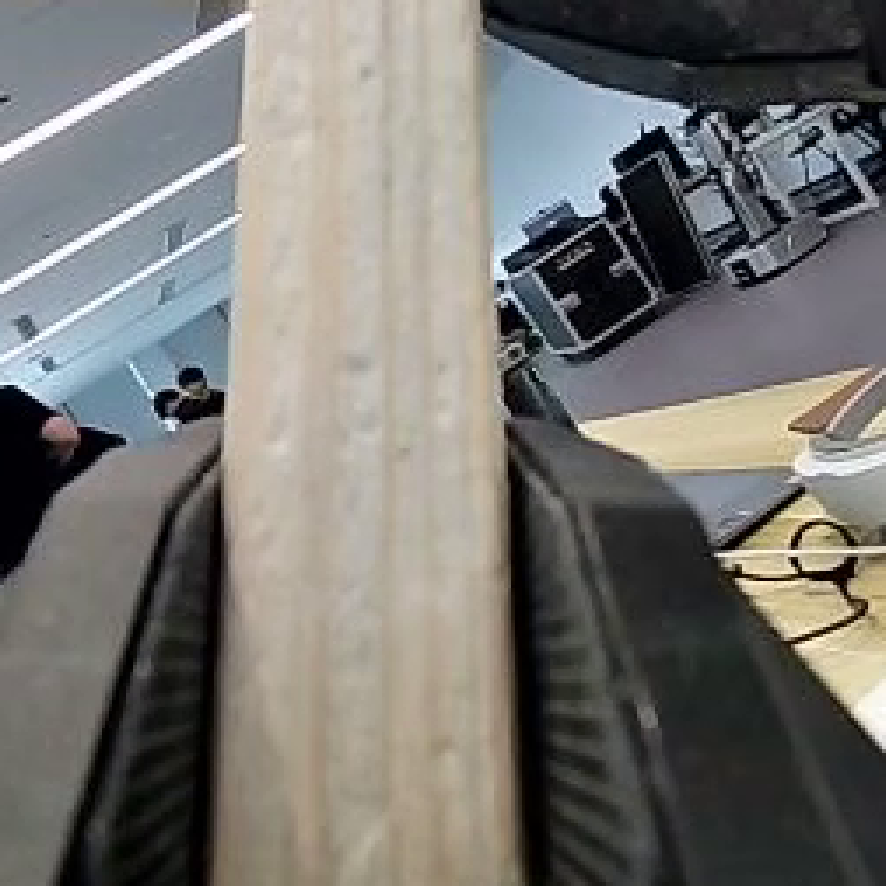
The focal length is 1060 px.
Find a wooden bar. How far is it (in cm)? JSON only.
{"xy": [362, 838], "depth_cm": 6.9}
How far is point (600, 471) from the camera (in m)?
0.078
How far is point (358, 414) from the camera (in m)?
0.078
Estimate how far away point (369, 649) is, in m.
0.072
